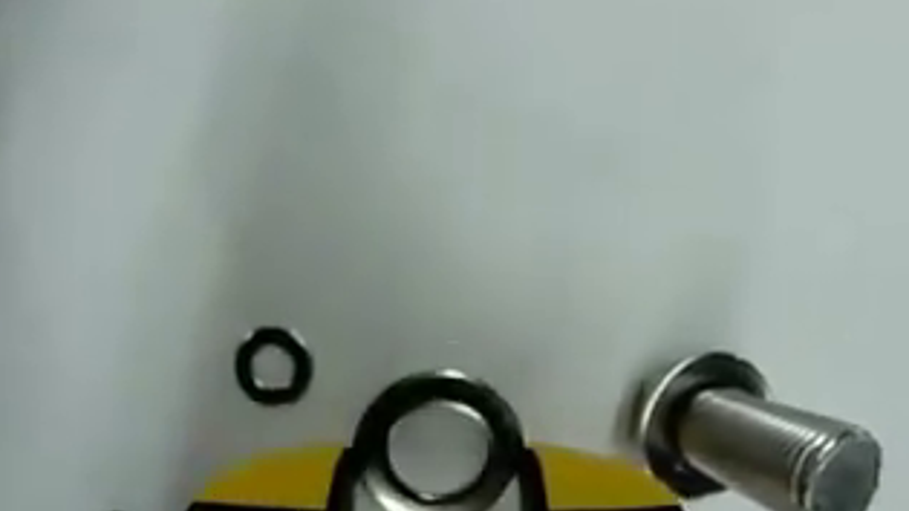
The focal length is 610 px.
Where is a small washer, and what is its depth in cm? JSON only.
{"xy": [269, 342], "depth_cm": 13.8}
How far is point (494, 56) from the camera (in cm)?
14.9
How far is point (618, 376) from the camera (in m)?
0.135
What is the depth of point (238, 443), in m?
0.134
